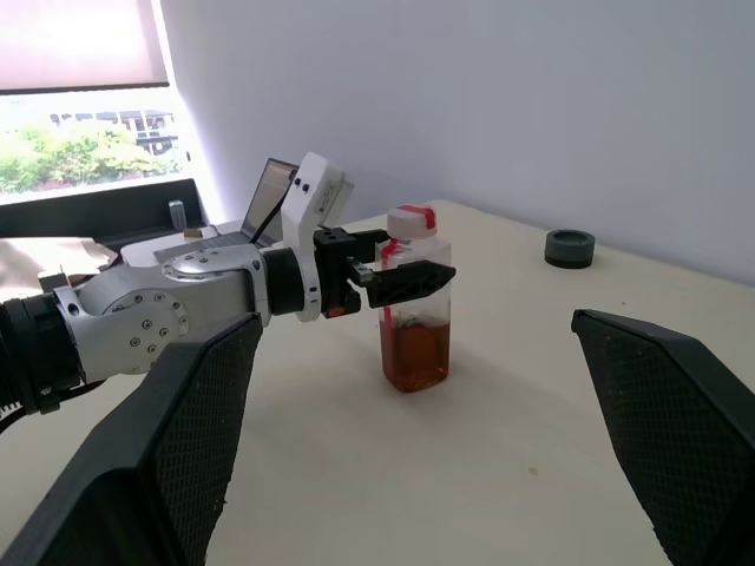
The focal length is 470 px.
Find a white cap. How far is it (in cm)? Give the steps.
Pixel: (409, 221)
Endpoints: (387, 221), (435, 221)
Apparent span = 435 - 387 = 48 px
Actual span ≈ 3.4 cm
Distance = focal length * actual span / apparent span = 470 * 3.4 / 48 = 33.3 cm
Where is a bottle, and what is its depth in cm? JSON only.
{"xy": [415, 327], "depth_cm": 37.1}
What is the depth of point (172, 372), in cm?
7.0
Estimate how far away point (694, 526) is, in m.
0.07
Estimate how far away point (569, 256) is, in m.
0.62
